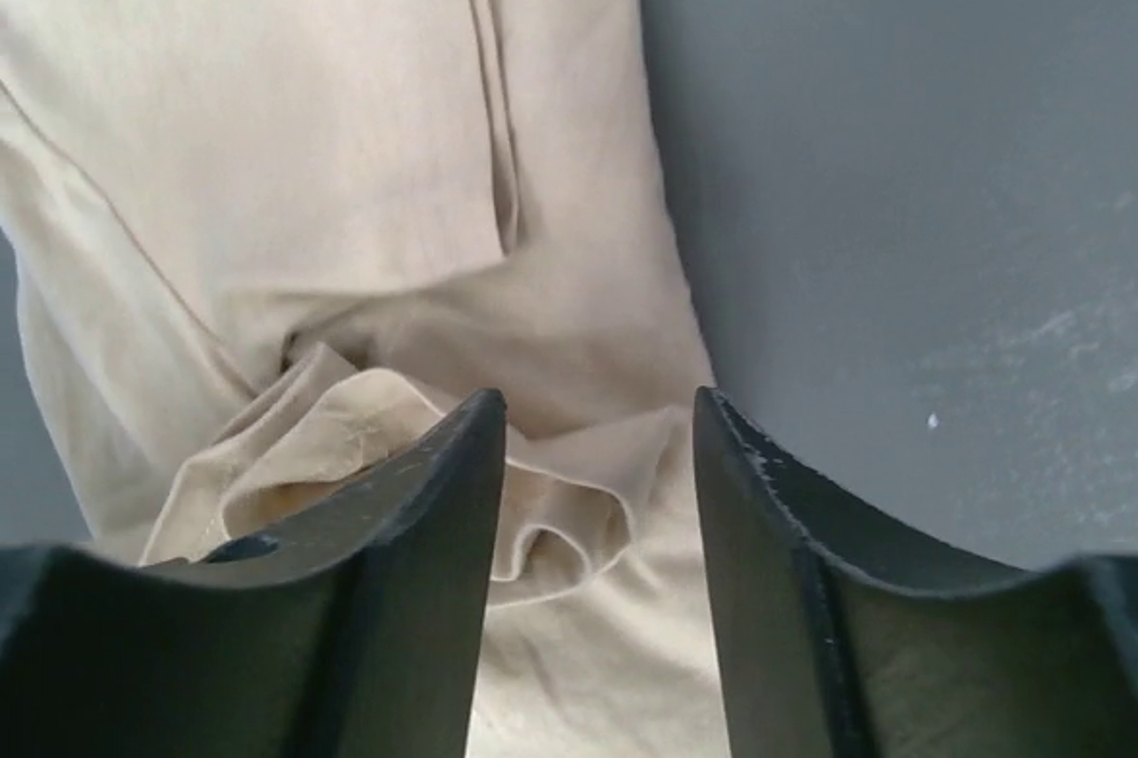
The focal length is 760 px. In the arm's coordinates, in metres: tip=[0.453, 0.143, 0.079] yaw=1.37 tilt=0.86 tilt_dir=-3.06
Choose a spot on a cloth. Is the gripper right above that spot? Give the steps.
Cloth: pixel (332, 170)
Spot straight below the gripper: (660, 368)
Error right in the picture ≈ -0.090 m
Error up in the picture ≈ 0.052 m
Picture right, in the arm's axes = (cos(yaw), sin(yaw)) = (cos(1.37), sin(1.37)) = (0.199, 0.980)
Picture up, in the arm's axes = (-sin(yaw), cos(yaw)) = (-0.980, 0.199)
Move = error right * picture right + error up * picture up = -0.090 * (0.199, 0.980) + 0.052 * (-0.980, 0.199) = (-0.069, -0.078) m
Target = tip + move = (0.453, 0.143) + (-0.069, -0.078) = (0.384, 0.065) m
Distance to move = sqrt((-0.069)^2 + (-0.078)^2) = 0.104 m
Lined up (within 0.02 m)? 0.104 >= 0.02, so no
